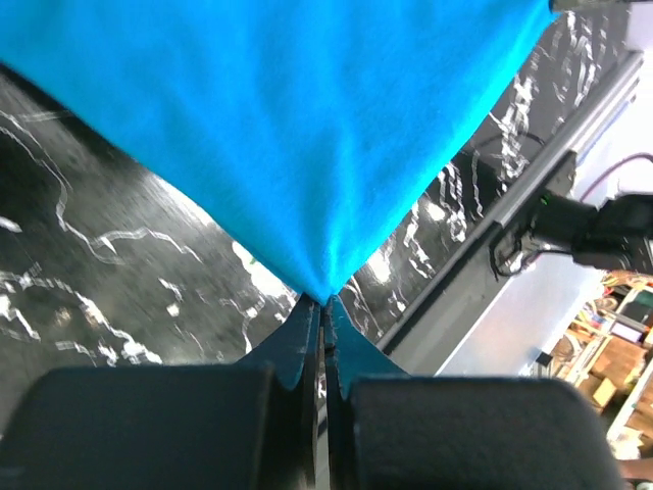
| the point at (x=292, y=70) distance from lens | 176 mm. |
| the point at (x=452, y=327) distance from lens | 503 mm. |
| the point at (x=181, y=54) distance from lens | 170 mm. |
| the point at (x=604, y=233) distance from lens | 438 mm. |
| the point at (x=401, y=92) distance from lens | 179 mm. |
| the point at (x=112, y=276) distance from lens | 207 mm. |
